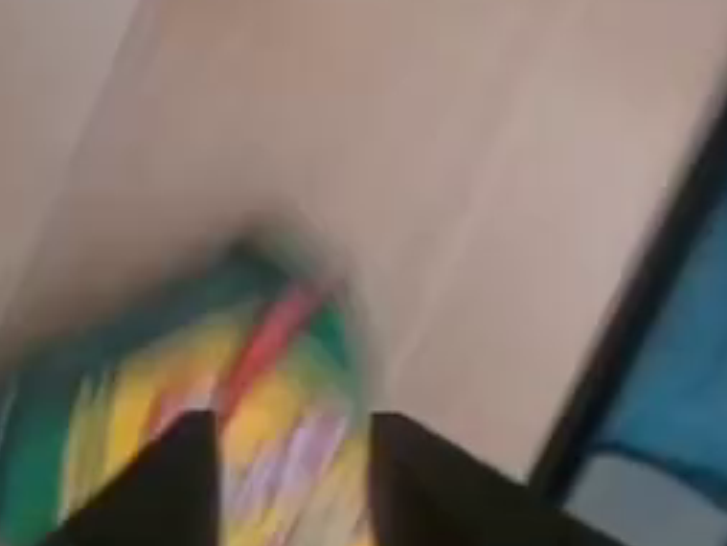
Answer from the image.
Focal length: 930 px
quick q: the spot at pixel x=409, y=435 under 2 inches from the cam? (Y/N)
N
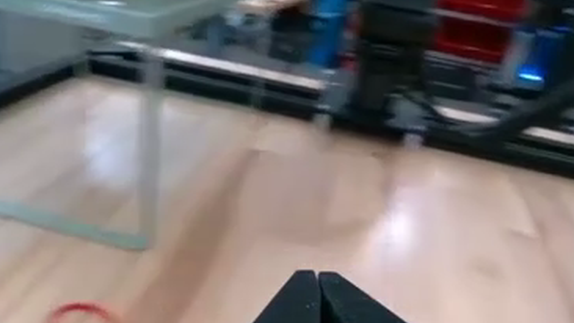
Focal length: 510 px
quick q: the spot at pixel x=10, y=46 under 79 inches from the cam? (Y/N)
N
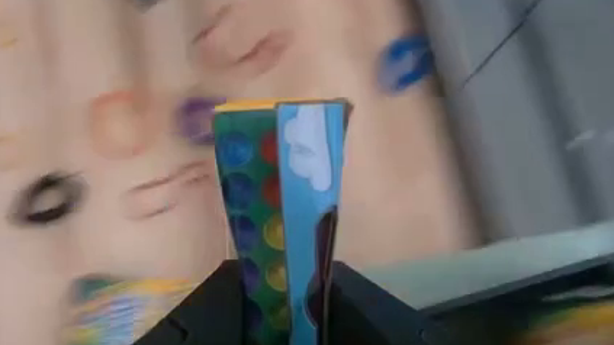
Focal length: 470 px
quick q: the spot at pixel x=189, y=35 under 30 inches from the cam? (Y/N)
Y
